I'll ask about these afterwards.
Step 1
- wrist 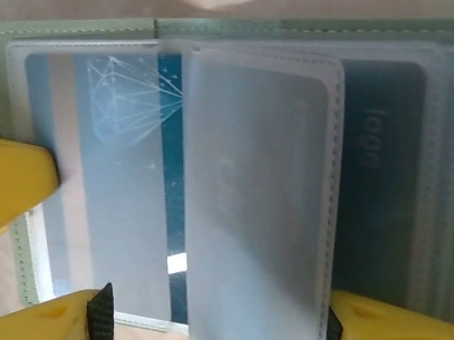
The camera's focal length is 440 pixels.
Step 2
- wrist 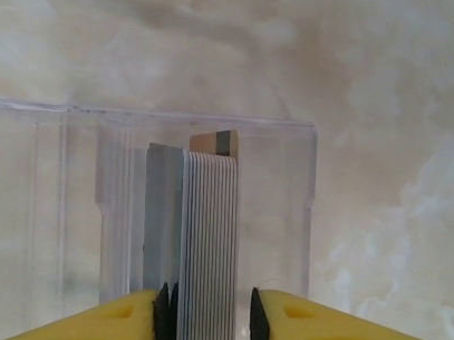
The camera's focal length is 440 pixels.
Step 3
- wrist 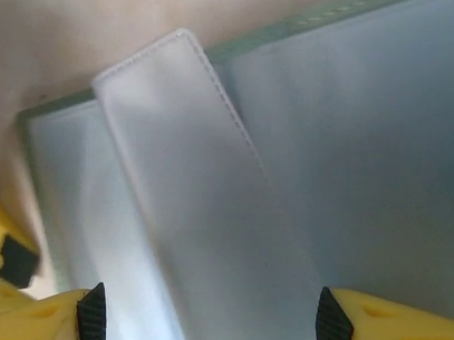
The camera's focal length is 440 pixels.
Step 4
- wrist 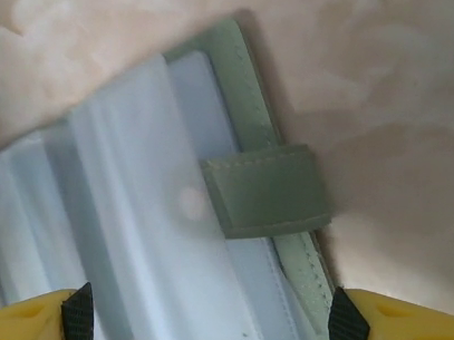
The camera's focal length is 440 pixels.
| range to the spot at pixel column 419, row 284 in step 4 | 0.110 m. |
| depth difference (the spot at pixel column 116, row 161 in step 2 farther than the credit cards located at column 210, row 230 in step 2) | 0.059 m. |
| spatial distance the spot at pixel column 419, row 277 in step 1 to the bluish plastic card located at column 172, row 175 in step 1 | 0.066 m. |
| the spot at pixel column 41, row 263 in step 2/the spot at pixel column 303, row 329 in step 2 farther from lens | The spot at pixel column 41, row 263 in step 2. |
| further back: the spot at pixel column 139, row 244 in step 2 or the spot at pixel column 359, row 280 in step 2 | The spot at pixel column 359, row 280 in step 2. |
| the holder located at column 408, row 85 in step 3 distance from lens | 0.088 m. |
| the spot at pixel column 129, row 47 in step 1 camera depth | 0.119 m. |
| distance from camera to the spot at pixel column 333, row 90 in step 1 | 0.079 m. |
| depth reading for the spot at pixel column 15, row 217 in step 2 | 0.153 m. |
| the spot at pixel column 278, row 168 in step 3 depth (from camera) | 0.103 m. |
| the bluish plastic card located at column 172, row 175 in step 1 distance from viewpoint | 0.123 m. |
